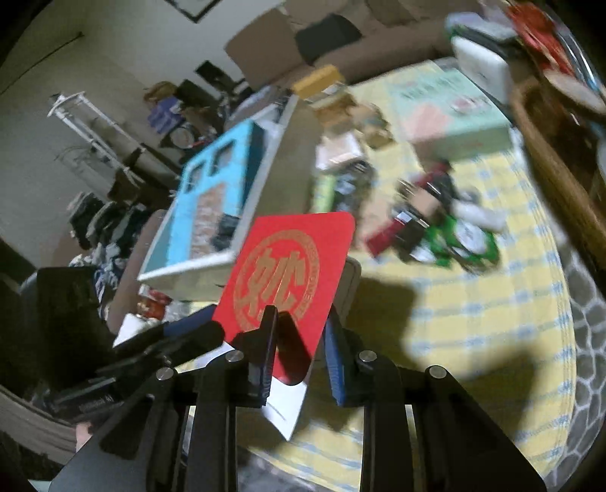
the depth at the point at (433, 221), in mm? approximately 193 mm
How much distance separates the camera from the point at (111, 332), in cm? approximately 78.9 cm
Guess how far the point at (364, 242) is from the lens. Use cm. approximately 24.1 cm
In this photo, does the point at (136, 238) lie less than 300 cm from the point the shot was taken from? yes
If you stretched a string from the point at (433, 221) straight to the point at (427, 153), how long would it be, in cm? approximately 10.4 cm
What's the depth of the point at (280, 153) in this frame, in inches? approximately 11.5 in
